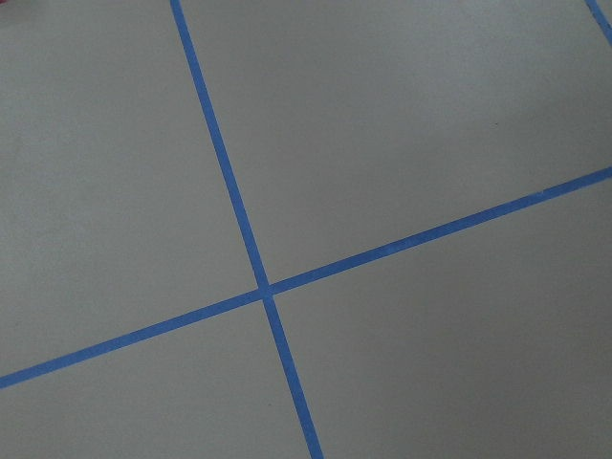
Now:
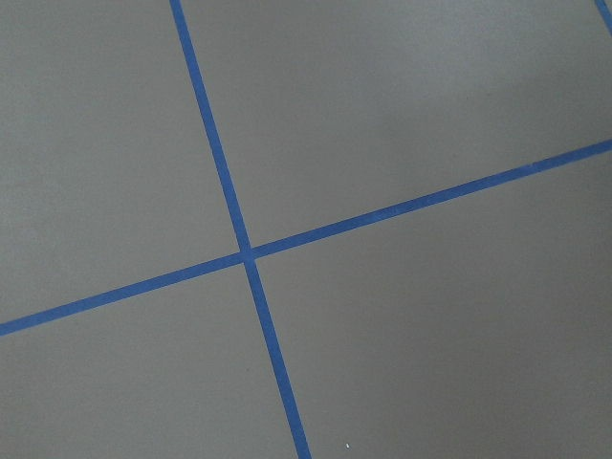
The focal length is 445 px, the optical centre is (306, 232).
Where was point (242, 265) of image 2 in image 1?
[261, 302]
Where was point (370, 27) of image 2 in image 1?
[377, 63]
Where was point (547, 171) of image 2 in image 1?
[559, 198]
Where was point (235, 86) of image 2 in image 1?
[249, 128]
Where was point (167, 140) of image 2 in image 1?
[186, 182]
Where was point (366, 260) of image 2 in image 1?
[382, 293]
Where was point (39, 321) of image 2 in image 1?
[71, 362]
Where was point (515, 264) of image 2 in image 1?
[531, 292]
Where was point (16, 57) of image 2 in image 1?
[43, 110]
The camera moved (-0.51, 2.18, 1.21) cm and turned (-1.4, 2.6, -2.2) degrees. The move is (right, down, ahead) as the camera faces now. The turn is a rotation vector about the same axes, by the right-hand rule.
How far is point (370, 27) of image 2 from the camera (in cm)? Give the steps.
Same point in image 1: (377, 63)
Lens distortion: small
Corrected for the turn = (377, 63) rotated by (1.4, -2.6, 2.2) degrees = (364, 54)
Shift in y = 54 - 27 = 27 px
Pixels from centre = 54 - 232 = -178 px
Depth = (focal length * move down - pixels from centre * move ahead) / shift = (445 * 2.18 - (-178) * 1.21) / 27 = (970.1 - (-215.38)) / 27 = 1185.48 / 27 = 43.9 cm
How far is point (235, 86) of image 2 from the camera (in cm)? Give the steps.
Same point in image 1: (249, 128)
Lens distortion: small
Corrected for the turn = (249, 128) rotated by (1.4, -2.6, 2.2) degrees = (232, 113)
Shift in y = 113 - 86 = 27 px
Pixels from centre = 113 - 232 = -119 px
Depth = (focal length * move down - pixels from centre * move ahead) / shift = (445 * 2.18 - (-119) * 1.21) / 27 = (970.1 - (-143.99)) / 27 = 1114.09 / 27 = 41.3 cm
